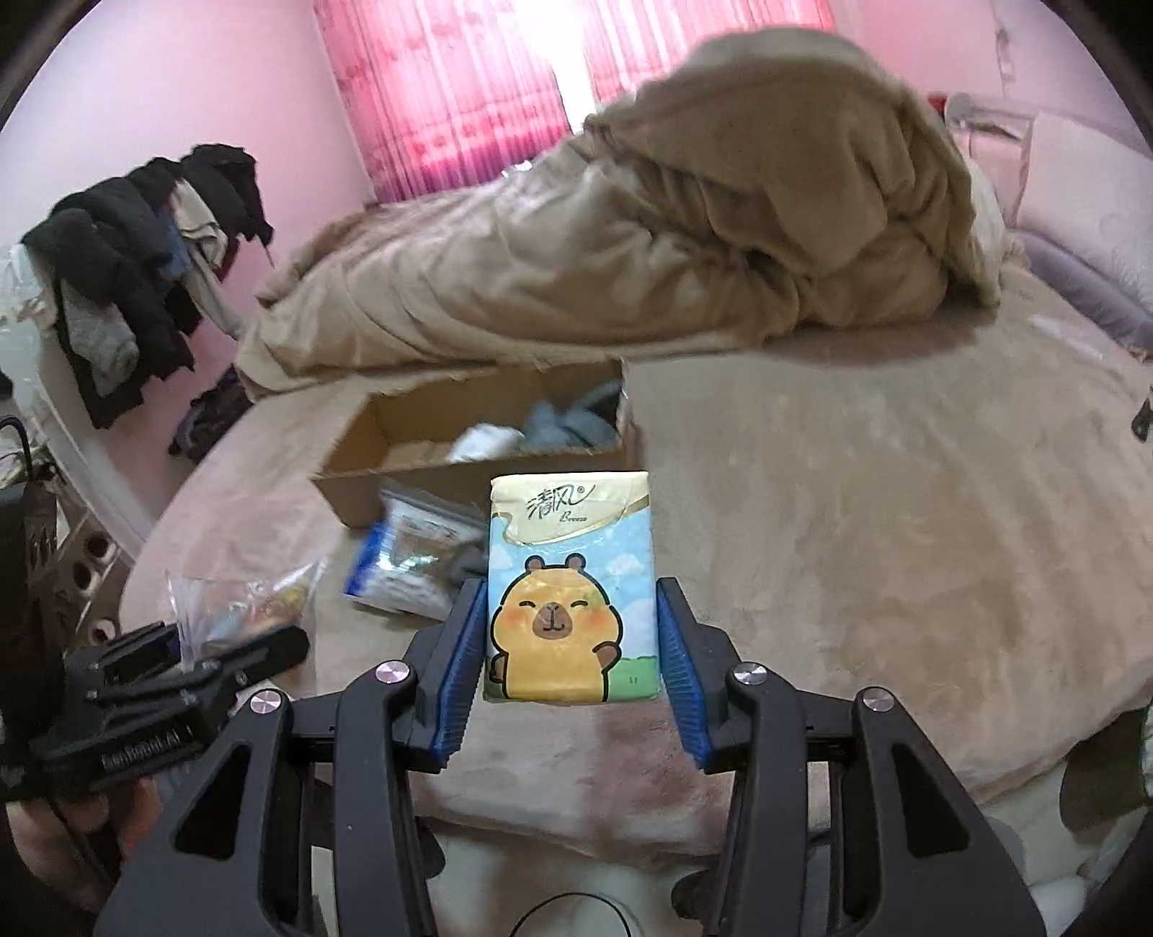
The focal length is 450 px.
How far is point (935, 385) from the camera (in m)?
0.345
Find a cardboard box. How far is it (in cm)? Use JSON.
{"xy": [398, 437], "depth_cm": 43.1}
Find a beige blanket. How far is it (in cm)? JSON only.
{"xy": [770, 187], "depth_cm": 32.7}
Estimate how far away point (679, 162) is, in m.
0.375
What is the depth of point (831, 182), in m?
0.293
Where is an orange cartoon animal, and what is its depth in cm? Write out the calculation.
Location: (554, 623)
Endpoints: (491, 624), (621, 630)
Apparent span = sqrt((621 - 491)**2 + (630 - 624)**2) = 130 px
Actual span ~ 3.2 cm
Distance = focal length * actual span / apparent span = 450 * 3.2 / 130 = 11.1 cm
